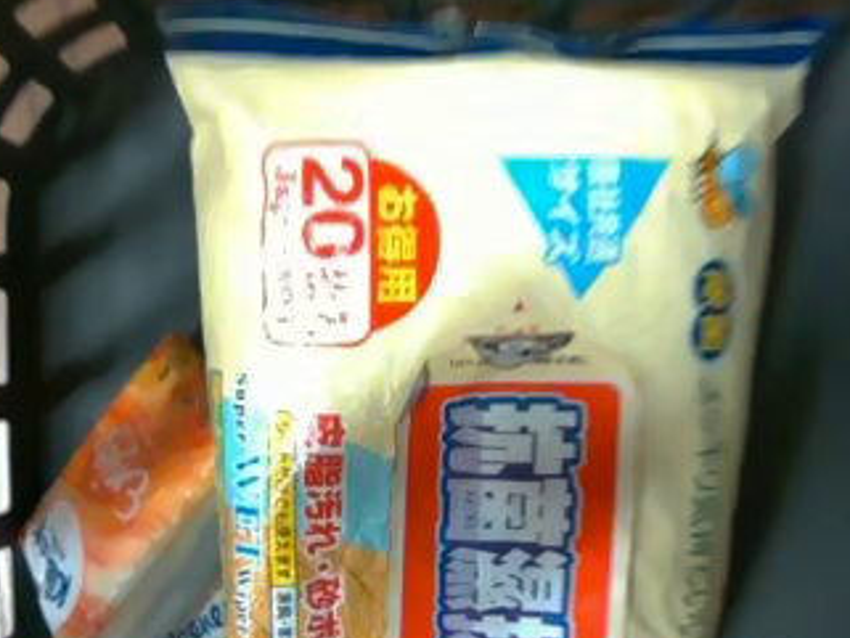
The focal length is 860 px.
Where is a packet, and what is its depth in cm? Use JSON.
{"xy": [485, 205], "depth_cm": 16.2}
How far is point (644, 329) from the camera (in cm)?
16.7
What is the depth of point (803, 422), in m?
0.230
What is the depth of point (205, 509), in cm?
19.9
